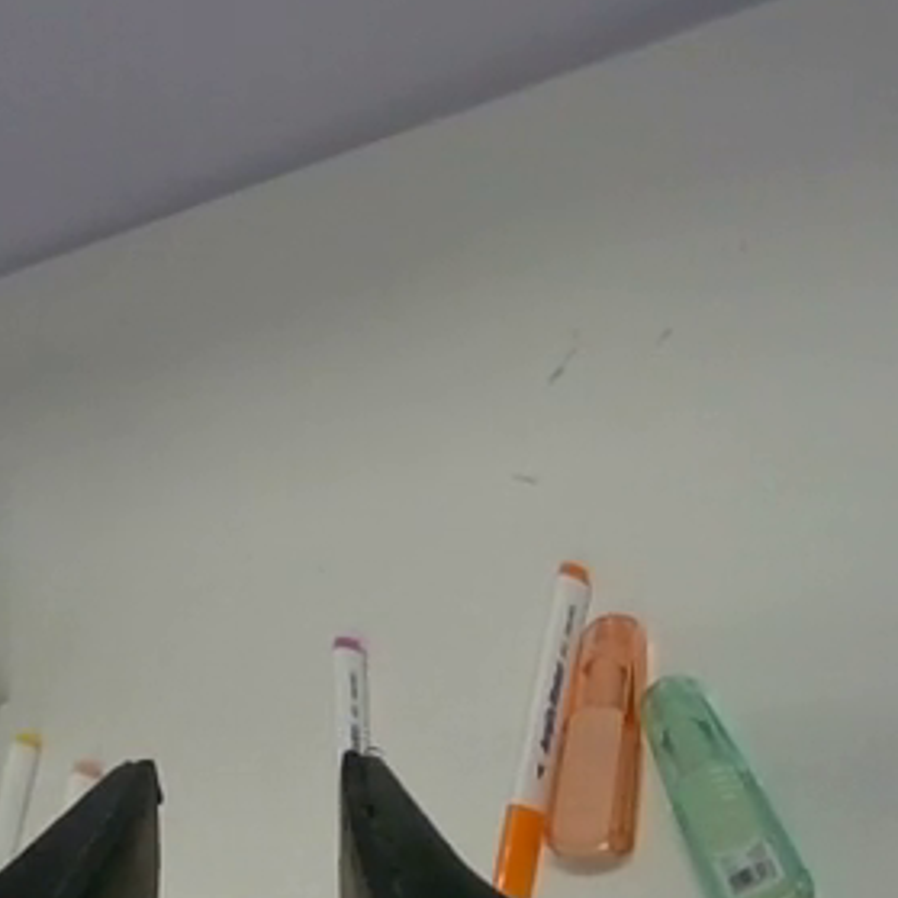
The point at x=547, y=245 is 0 cm above the work surface.
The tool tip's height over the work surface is 24 cm.
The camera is 35 cm above the work surface.
